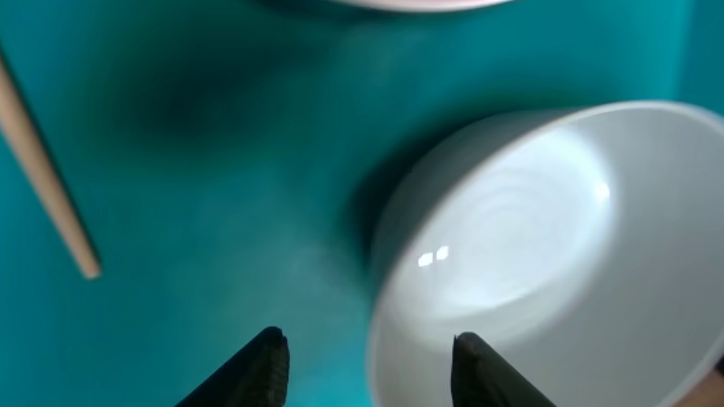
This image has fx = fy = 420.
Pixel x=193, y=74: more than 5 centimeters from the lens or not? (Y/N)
Y

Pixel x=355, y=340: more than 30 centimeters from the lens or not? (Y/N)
N

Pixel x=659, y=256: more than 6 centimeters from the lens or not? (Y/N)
Y

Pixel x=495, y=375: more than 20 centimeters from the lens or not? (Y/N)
N

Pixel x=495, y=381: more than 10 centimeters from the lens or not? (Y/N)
N

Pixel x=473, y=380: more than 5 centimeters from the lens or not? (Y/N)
Y

